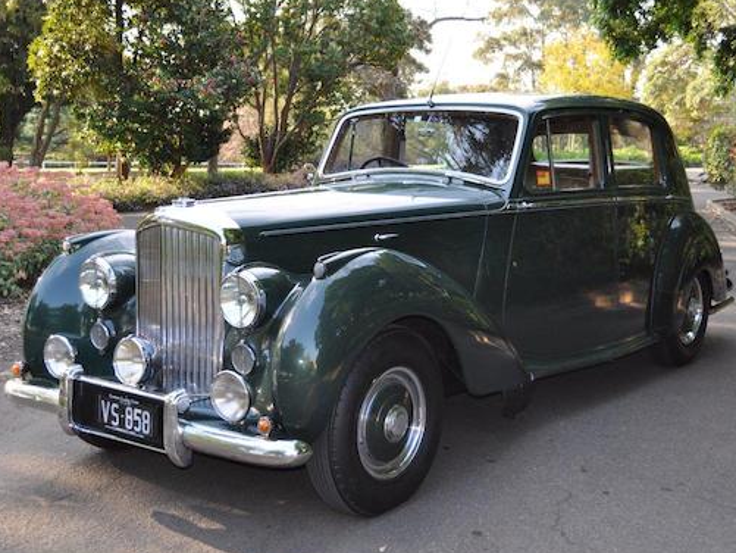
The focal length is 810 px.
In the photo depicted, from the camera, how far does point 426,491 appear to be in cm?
373

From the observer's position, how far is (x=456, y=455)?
4171mm

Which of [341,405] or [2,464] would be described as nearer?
[341,405]

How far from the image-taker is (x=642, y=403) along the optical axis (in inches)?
195

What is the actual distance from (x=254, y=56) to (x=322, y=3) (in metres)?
2.06

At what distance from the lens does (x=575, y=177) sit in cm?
479

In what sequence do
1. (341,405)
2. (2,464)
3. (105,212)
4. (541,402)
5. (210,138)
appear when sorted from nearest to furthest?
(341,405), (2,464), (541,402), (105,212), (210,138)

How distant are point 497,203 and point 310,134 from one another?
1769 cm

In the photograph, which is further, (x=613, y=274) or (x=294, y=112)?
(x=294, y=112)

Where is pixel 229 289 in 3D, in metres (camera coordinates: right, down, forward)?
(-0.56, 0.05, 3.31)

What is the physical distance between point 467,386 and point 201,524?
1.34 metres

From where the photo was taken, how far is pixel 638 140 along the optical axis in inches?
215

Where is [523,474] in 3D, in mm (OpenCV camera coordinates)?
(757, 960, 3911)

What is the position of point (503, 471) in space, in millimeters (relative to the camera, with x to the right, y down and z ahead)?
(664, 955, 3955)

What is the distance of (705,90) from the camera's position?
3671cm

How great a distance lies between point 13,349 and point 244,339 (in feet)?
11.3

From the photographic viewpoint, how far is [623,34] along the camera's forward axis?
12.4m

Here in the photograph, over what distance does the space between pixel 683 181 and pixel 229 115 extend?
1380 centimetres

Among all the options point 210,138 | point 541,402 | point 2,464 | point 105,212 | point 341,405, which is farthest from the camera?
point 210,138

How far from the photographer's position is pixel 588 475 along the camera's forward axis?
12.7 ft

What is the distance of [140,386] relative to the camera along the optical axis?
143 inches

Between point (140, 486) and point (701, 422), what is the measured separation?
10.1 ft
